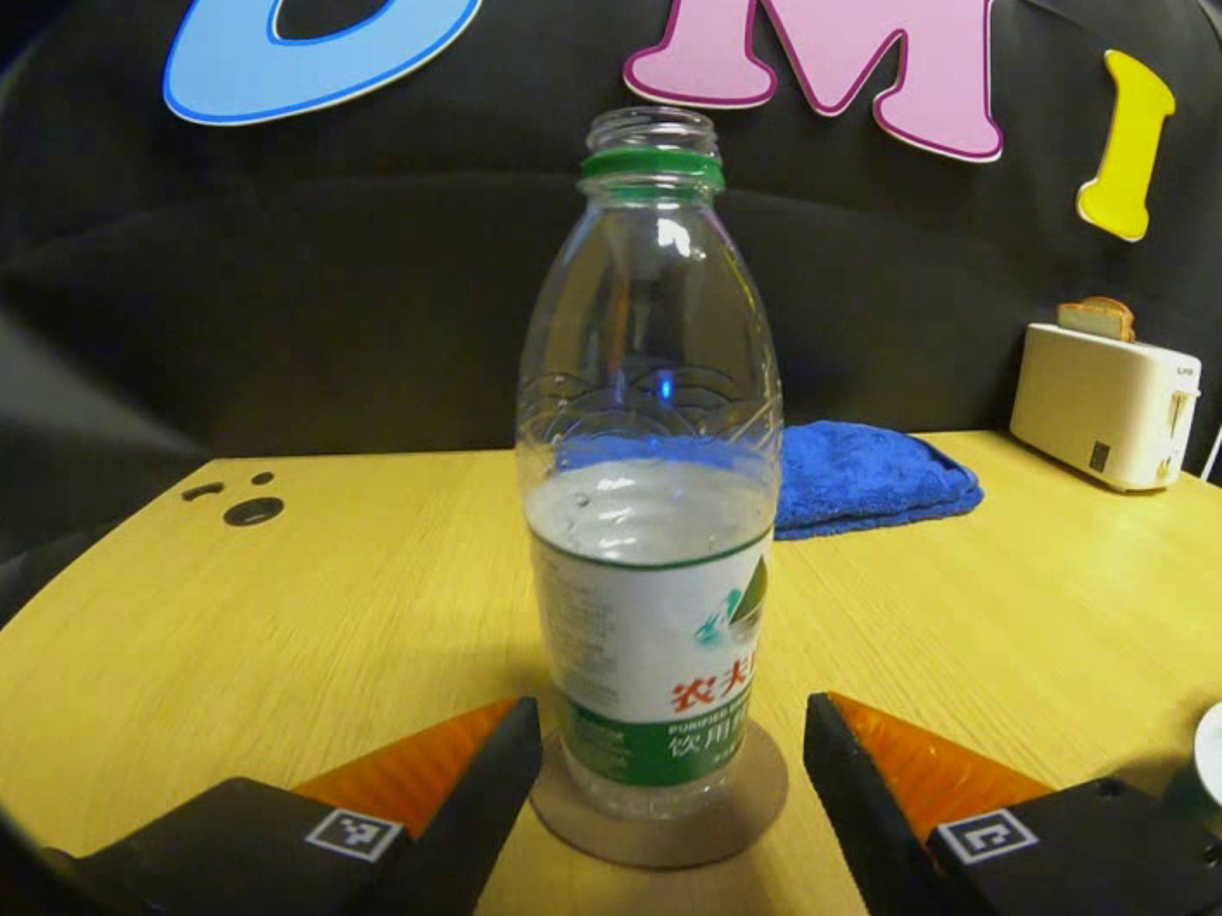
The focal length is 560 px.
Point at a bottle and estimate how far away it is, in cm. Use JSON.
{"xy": [650, 515], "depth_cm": 11.0}
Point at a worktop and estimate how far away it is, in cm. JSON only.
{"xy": [298, 638], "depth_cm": 23.3}
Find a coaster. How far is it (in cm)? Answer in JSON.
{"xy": [659, 839], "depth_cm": 15.2}
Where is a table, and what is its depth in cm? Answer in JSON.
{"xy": [1041, 619], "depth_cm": 27.2}
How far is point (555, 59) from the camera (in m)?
0.299
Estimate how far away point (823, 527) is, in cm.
37.0
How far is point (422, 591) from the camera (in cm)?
29.1
